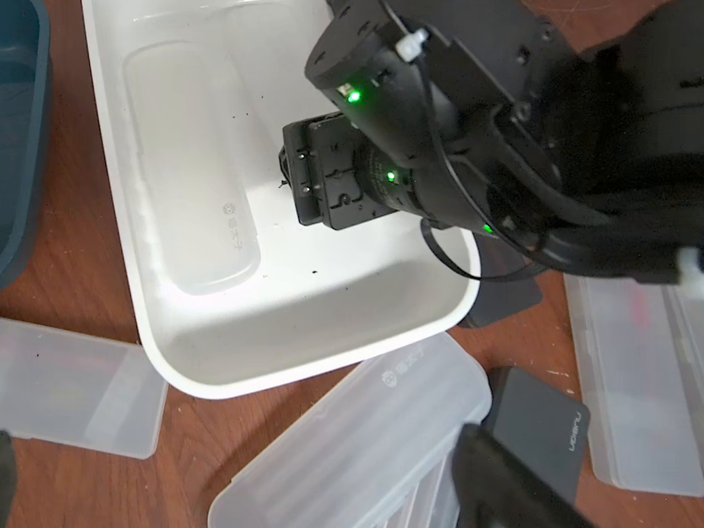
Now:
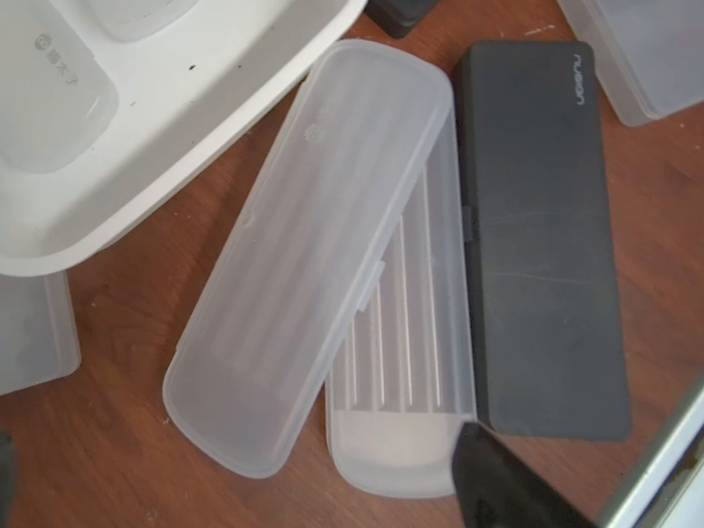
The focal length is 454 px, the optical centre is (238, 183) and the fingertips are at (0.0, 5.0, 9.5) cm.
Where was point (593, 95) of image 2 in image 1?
[581, 448]
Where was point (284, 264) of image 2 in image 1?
[330, 459]
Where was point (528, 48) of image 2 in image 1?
[548, 391]
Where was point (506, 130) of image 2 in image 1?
[514, 442]
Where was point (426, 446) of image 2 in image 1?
out of view
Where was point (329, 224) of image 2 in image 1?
[373, 447]
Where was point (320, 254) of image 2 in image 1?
[358, 466]
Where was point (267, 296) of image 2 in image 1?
[310, 477]
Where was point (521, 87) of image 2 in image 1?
[535, 415]
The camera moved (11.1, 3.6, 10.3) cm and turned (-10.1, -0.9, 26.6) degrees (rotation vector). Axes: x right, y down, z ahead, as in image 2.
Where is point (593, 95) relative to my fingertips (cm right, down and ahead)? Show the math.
In image 1: (581, 448)
Lens distortion: small, but non-square pixels can throw off triangulation
Depth ≈ 25.1 cm
Right of the camera ≈ 19.7 cm
Down from the camera ≈ -4.6 cm
Offset = (right, down, depth) - fingertips = (19.7, -4.6, 25.1) - (0.0, 5.0, 9.5) = (19.7, -9.6, 15.6) cm
Between the fingers? no
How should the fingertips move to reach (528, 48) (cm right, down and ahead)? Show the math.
In image 1: (548, 391)
Lens distortion: small, but non-square pixels can throw off triangulation
Depth ≈ 25.7 cm
Right of the camera ≈ 16.5 cm
Down from the camera ≈ -7.2 cm
Offset = (right, down, depth) - fingertips = (16.5, -7.2, 25.7) - (0.0, 5.0, 9.5) = (16.5, -12.2, 16.2) cm
Between the fingers? no
